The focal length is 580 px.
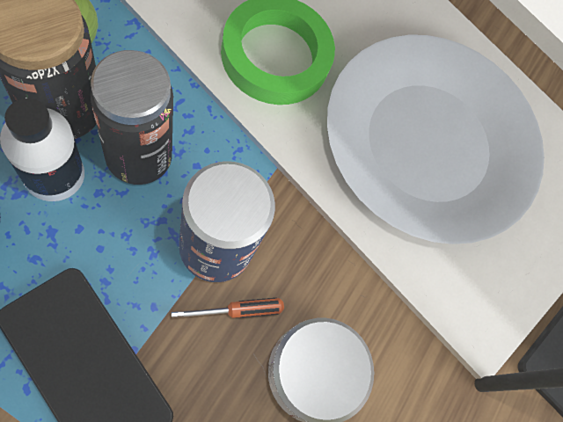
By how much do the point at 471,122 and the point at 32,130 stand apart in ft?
1.379

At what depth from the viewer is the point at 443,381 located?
0.522 metres

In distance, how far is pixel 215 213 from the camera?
0.405 metres

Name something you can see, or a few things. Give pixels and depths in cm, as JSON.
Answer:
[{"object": "screwdriver", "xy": [240, 309], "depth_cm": 49.5}, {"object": "can", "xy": [321, 371], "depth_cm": 47.0}, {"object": "bottle", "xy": [41, 150], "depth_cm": 43.2}, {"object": "jar", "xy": [134, 115], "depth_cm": 40.8}]

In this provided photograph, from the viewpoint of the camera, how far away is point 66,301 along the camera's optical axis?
1.562 ft

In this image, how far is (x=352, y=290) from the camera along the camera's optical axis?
0.534 m

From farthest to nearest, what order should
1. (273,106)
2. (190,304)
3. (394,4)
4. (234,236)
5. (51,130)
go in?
(394,4), (273,106), (190,304), (51,130), (234,236)

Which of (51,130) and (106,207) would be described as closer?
(51,130)

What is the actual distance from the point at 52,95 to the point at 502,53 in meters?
0.474

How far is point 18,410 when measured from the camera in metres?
0.452

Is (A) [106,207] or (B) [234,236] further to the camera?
(A) [106,207]

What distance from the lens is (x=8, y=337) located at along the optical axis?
1.508 feet

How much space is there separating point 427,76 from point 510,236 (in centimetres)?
18.5

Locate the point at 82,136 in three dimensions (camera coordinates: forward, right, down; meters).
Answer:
(0.533, -0.183, -0.068)

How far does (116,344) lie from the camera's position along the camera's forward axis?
1.551 feet

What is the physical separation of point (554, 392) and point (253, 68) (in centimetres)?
40.7

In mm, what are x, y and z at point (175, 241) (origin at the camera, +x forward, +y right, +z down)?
(518, -95, 27)

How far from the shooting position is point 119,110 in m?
0.406
